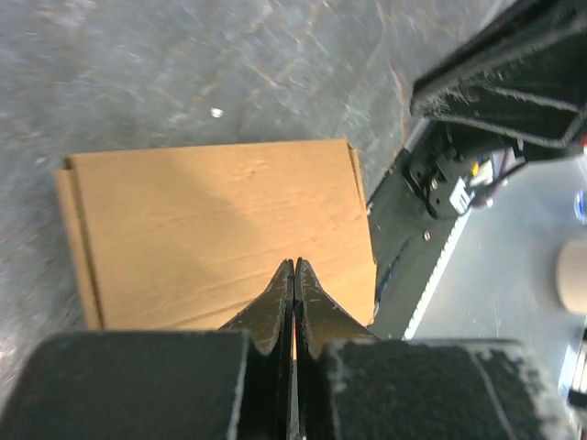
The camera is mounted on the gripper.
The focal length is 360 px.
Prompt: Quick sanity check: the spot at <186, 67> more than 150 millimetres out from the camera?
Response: Yes

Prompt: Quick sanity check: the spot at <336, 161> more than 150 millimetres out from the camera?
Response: Yes

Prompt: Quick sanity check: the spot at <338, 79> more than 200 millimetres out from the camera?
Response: Yes

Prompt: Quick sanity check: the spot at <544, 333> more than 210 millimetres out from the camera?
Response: Yes

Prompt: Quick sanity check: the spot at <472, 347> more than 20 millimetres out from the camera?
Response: Yes

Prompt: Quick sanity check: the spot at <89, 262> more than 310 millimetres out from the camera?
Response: No

